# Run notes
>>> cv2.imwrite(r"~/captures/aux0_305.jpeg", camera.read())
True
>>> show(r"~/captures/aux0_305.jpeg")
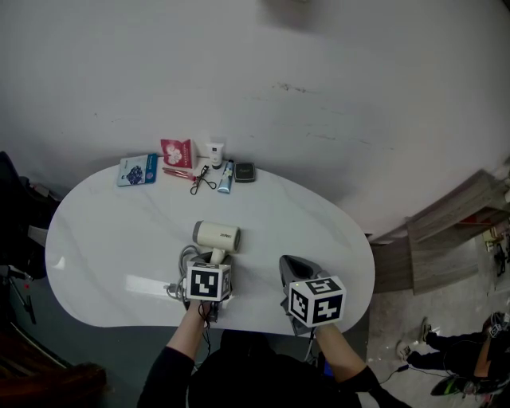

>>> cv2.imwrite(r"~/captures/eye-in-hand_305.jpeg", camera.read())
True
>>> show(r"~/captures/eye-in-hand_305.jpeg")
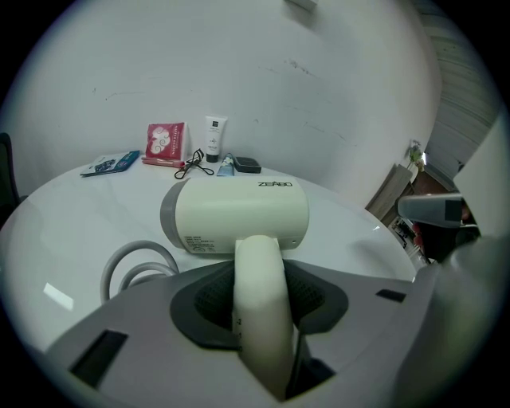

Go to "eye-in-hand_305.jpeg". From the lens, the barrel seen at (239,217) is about 9.1 cm away.
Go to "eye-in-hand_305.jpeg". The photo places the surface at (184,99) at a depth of 21.3 cm.
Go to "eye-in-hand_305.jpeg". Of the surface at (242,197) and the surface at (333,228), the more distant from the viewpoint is the surface at (333,228).
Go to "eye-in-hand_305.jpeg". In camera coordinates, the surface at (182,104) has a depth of 22.1 cm.
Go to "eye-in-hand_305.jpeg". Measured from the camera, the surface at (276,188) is 9.9 cm away.
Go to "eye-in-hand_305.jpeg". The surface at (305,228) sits 9.7 cm from the camera.
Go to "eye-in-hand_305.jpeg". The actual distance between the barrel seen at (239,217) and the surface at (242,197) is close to 1.6 cm.
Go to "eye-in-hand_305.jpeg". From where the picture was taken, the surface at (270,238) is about 9.5 cm away.
